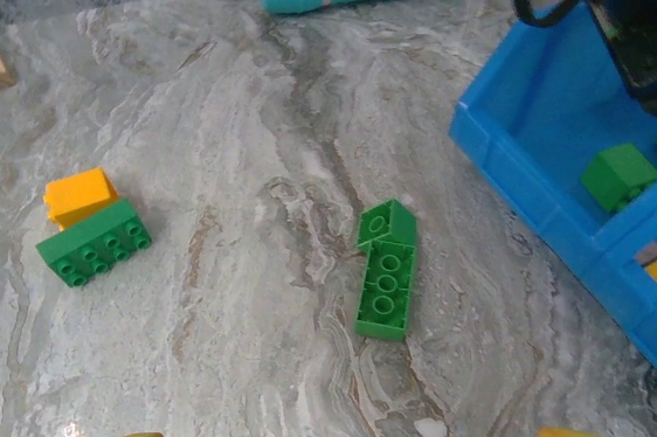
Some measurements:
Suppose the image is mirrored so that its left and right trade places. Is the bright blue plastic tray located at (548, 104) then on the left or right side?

left

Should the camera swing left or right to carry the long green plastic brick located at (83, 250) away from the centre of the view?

right

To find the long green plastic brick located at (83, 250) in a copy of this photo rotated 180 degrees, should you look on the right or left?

right

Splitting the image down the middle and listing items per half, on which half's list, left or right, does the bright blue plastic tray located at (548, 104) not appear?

left

